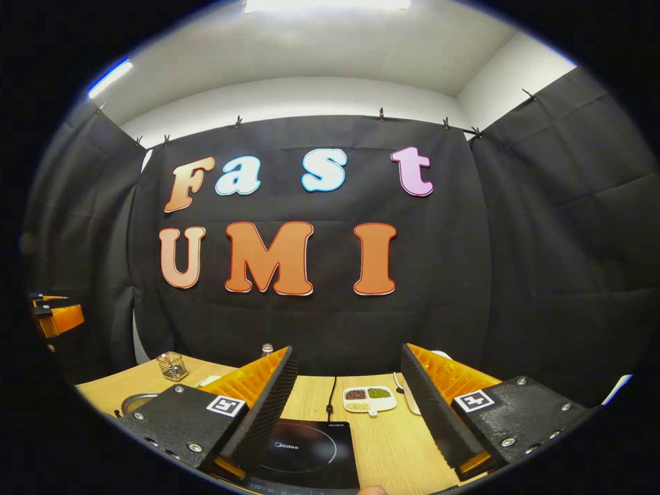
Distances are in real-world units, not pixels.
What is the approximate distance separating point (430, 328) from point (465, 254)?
374 millimetres

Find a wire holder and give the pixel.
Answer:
[171,365]

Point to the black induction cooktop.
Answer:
(306, 452)

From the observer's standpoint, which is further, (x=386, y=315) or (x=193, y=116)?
(x=193, y=116)

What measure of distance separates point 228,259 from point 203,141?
770 mm

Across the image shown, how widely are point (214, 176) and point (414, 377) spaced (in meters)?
1.053

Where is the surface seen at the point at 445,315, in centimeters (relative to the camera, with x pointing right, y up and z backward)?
(45.3, -30.7, -74.8)

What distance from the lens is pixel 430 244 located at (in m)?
0.797

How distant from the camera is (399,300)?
0.763 m

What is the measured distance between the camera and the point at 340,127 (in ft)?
2.967

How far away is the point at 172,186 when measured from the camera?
85.8cm

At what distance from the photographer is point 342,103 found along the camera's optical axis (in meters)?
1.047

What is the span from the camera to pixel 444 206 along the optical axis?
826 millimetres

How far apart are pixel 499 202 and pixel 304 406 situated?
1181 millimetres

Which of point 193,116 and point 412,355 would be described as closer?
point 412,355

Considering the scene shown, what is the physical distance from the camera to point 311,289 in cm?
77.6

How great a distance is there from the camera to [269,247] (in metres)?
0.807

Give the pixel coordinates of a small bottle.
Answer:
[267,350]

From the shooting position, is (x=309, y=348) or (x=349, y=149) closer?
(x=309, y=348)

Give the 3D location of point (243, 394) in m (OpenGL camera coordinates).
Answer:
(-0.046, -0.084, -0.081)
